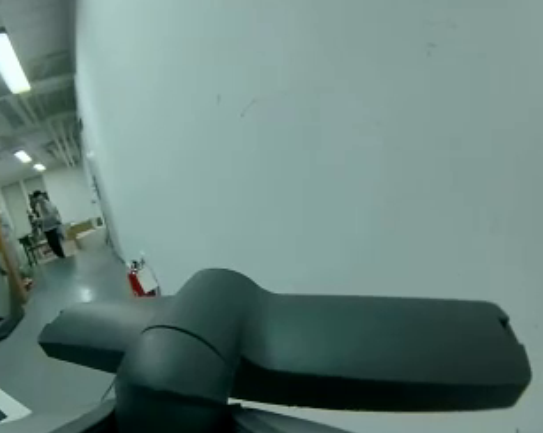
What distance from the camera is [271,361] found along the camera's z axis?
0.310 ft

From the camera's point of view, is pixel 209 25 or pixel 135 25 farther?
pixel 135 25

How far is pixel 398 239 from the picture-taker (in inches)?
10.14

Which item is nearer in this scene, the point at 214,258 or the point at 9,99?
the point at 214,258

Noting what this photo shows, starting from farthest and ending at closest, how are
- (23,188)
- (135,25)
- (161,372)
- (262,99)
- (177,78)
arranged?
(23,188) → (135,25) → (177,78) → (262,99) → (161,372)

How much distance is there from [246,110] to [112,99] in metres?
1.029

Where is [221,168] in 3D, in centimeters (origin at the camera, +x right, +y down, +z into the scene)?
(-8.6, -8.8, 48.7)

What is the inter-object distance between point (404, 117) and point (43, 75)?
309.1cm

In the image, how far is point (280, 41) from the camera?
1.000 feet

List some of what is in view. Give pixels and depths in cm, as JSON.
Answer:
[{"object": "black plastic T-shaped floor nozzle", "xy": [317, 352], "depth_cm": 9.8}]

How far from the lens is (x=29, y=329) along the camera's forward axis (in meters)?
1.363

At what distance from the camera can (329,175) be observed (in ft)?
1.012

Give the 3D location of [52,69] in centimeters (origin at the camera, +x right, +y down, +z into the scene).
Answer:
(-196.5, -158.8, 193.4)

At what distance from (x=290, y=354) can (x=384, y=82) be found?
233 mm

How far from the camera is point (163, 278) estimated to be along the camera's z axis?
1087 millimetres

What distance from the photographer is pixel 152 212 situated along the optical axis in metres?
0.953

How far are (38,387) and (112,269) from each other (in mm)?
1539

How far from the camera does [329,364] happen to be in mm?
94
